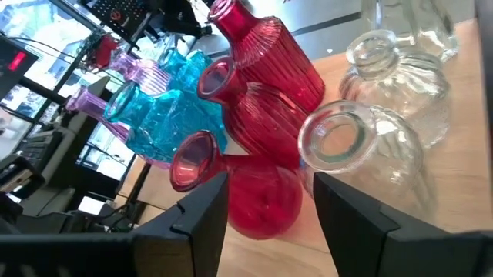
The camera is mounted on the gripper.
How far off is the red vase seen at [264, 206] from whoever took this picture? Roughly is fine.

183 mm or so.

camera image wise should i go up or down to be aiming at the red vase seen at [264, 206]

Down, in its own frame.

